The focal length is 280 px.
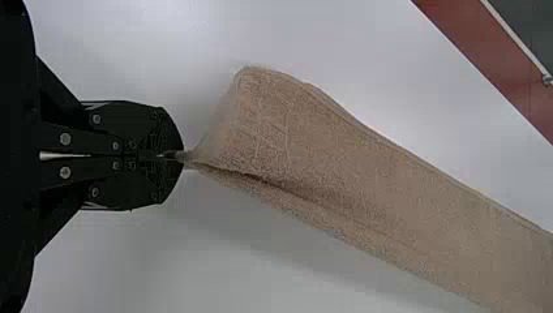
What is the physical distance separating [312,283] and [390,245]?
0.370ft

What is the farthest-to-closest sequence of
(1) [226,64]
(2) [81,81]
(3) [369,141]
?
(3) [369,141] > (1) [226,64] > (2) [81,81]

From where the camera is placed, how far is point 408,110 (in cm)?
38.8

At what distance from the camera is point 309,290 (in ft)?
0.88

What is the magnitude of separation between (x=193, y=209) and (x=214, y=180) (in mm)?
31

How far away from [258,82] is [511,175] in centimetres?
46.9

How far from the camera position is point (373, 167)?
13.10 inches

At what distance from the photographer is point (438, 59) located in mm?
449

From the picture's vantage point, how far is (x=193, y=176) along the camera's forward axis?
0.24m

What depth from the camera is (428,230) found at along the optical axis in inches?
14.06

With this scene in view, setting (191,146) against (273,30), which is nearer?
(191,146)

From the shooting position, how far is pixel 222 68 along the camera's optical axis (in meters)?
0.28

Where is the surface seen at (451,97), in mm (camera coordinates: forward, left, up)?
(443, -277, 92)

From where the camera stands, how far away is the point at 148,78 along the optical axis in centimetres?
24.3

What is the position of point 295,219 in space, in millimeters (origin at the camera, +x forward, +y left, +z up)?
(279, -19, -64)

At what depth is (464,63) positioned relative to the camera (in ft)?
1.58

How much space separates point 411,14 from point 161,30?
0.38 meters

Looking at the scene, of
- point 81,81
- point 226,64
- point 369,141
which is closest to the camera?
point 81,81

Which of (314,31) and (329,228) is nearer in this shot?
(329,228)

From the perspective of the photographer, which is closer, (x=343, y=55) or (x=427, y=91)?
(x=343, y=55)

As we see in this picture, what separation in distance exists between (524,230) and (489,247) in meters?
0.10

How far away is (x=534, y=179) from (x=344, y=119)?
16.87 inches

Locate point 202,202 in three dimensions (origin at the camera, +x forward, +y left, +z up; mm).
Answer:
(242, 63, -41)
